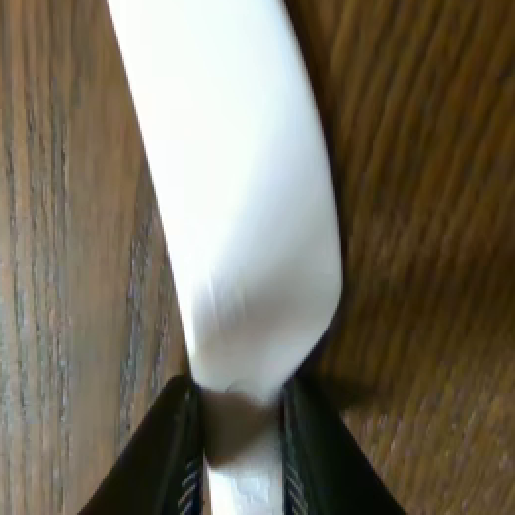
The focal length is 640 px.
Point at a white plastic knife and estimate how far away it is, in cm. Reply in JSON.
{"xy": [214, 62], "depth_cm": 7.5}
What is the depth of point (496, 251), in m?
0.09
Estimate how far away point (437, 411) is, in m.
0.10
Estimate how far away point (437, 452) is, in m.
0.10
